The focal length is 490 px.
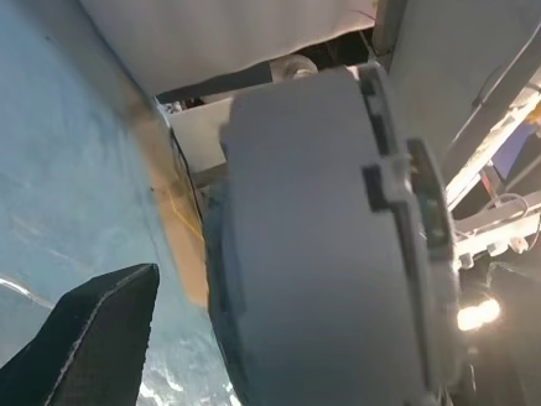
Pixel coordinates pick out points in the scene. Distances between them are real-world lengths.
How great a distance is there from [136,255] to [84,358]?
0.36 m

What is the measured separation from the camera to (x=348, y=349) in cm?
7.5

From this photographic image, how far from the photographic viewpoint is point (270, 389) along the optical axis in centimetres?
8.0

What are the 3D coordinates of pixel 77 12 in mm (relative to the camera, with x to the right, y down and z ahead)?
(-234, -230, 598)

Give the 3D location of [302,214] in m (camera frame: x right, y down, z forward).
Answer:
(0.005, 0.002, 0.078)

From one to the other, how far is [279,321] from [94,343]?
1.12 inches

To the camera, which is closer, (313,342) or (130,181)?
(313,342)

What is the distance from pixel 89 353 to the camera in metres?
0.07

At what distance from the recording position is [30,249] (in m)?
0.24

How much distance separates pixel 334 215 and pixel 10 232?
207 mm

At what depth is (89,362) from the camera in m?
0.07

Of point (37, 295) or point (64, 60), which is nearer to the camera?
point (37, 295)

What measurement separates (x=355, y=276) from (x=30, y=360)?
0.05 m

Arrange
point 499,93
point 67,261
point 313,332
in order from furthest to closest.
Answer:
point 499,93
point 67,261
point 313,332

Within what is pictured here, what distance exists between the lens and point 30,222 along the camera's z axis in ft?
0.85

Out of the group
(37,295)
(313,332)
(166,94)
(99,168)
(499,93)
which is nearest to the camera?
(313,332)

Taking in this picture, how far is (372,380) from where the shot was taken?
3.03 inches

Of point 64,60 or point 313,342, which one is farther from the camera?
point 64,60

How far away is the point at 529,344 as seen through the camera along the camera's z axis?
8.7cm

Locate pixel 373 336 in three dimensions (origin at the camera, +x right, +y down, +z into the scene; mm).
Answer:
(16, 21, 75)

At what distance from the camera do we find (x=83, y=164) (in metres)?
0.39

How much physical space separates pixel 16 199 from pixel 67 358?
0.715 feet

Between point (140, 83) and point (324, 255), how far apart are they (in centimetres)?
81.0
